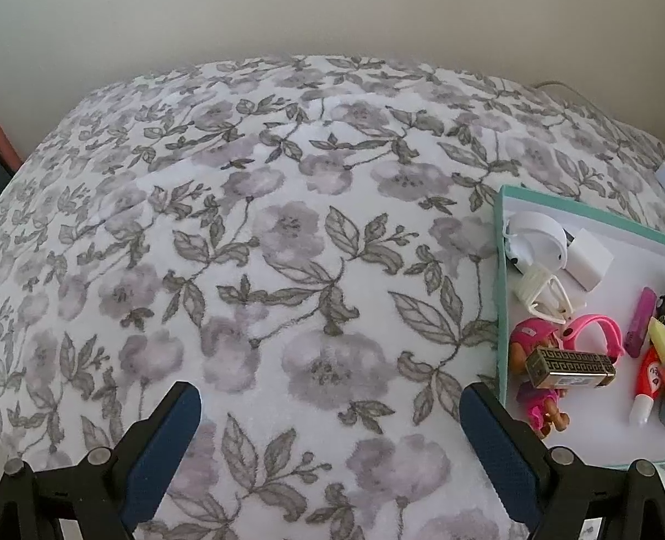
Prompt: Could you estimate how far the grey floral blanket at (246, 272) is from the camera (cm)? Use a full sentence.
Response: Looking through the camera, the grey floral blanket at (246, 272) is about 27.7 centimetres away.

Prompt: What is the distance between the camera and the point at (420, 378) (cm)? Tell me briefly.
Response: The point at (420, 378) is at a depth of 22.1 centimetres.

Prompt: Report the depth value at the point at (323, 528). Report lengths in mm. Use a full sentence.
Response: Relative to the camera, the point at (323, 528) sits at a depth of 170 millimetres.

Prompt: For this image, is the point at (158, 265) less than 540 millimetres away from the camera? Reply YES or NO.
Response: YES.

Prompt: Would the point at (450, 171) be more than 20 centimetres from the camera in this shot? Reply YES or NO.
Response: YES.

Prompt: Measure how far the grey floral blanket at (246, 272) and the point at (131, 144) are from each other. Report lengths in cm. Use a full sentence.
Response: Measured point to point, the grey floral blanket at (246, 272) and the point at (131, 144) are 32.9 centimetres apart.

